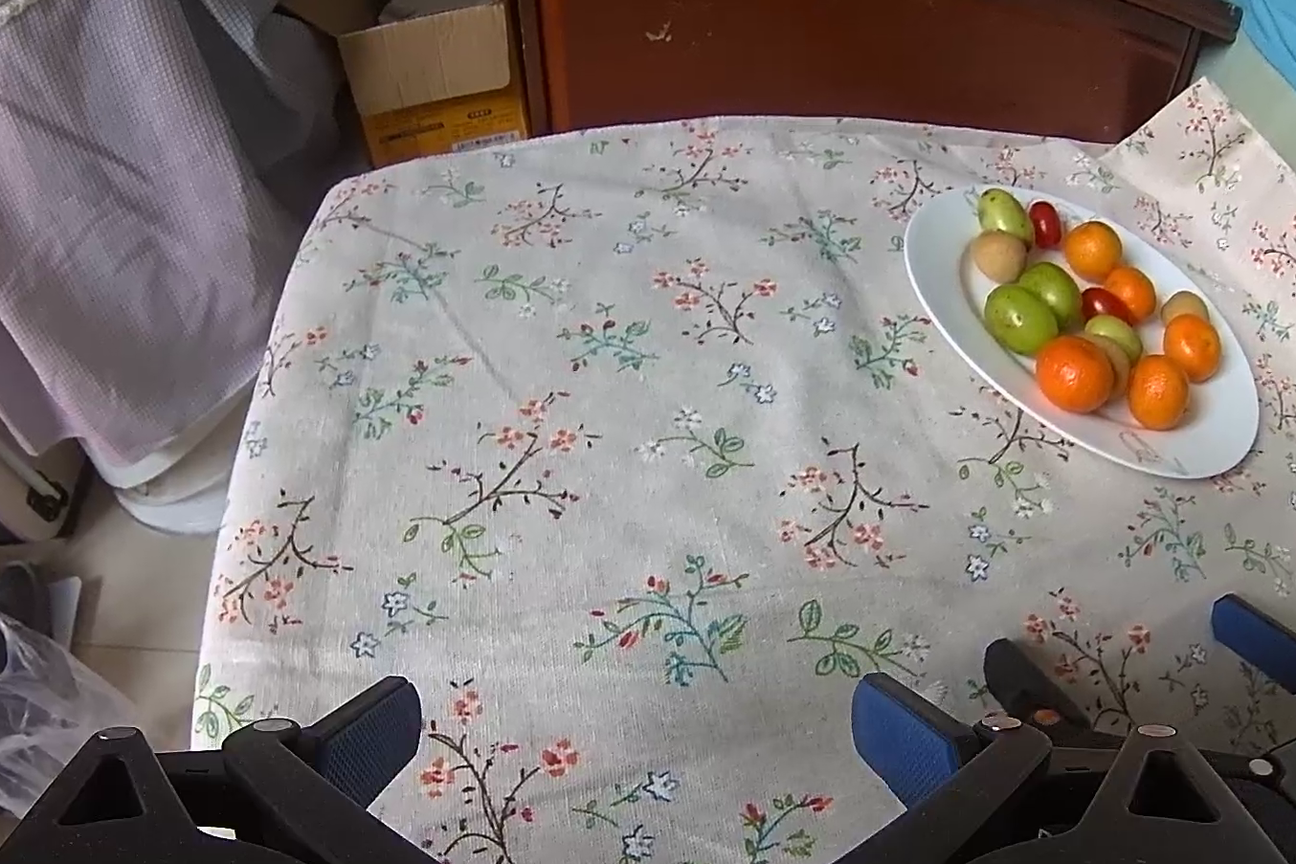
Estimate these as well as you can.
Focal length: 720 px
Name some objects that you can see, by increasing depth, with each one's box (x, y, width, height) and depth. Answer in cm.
orange tangerine: [1128, 354, 62, 77]; 23.5 cm
white oval plate: [905, 185, 355, 294]; 24.8 cm
green fruit: [1084, 315, 59, 50]; 26.1 cm
green fruit: [983, 284, 76, 72]; 26.1 cm
green fruit: [1017, 261, 65, 68]; 26.9 cm
red cherry tomato: [1081, 287, 53, 37]; 27.8 cm
green fruit: [969, 231, 58, 52]; 28.9 cm
orange tangerine: [1061, 221, 63, 61]; 28.9 cm
green fruit: [977, 188, 57, 59]; 30.1 cm
red cherry tomato: [1028, 201, 34, 48]; 31.3 cm

